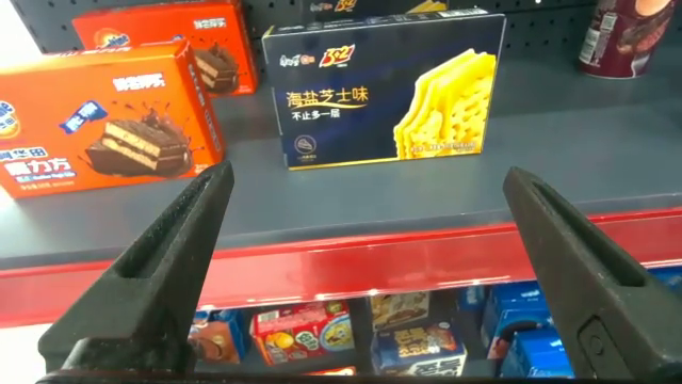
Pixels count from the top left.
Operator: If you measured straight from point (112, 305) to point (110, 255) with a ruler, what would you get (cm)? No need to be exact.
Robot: 19
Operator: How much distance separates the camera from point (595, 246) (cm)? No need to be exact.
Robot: 9
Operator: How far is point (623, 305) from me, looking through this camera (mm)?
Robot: 71
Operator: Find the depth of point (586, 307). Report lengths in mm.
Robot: 81
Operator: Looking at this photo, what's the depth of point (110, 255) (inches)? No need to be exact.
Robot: 9
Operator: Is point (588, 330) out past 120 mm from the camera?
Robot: no
